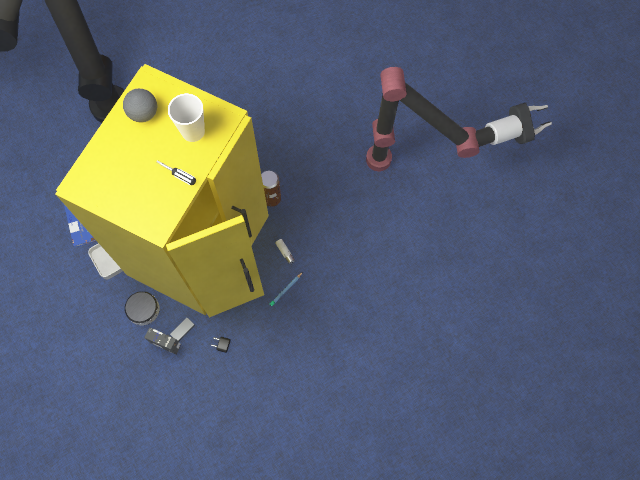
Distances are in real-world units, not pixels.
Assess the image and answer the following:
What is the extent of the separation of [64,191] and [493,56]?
4.418 feet

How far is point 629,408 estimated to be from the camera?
1.796m

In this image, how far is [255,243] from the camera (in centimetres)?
193.7

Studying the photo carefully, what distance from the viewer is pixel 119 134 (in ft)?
4.686

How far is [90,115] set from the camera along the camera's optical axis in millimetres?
2065

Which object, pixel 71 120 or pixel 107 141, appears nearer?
pixel 107 141

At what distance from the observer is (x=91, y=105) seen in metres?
2.037

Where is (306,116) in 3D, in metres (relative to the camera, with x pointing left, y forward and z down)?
(0.039, 2.068, -0.359)

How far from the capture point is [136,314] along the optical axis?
1.835 m

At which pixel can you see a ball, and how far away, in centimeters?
(140,105), 138.1 centimeters

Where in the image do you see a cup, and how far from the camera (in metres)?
(187,113), 1.407 metres

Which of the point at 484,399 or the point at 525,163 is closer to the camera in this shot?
the point at 484,399

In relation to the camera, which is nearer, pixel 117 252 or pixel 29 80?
pixel 117 252

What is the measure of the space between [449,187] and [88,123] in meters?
1.052

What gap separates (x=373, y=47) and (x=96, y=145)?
1025 mm

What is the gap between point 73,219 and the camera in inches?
76.62

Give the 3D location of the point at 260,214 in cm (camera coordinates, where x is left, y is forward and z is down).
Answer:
(15.6, 186.9, -6.7)

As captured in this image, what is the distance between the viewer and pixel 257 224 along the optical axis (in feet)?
6.193

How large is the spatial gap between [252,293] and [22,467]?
0.701 m
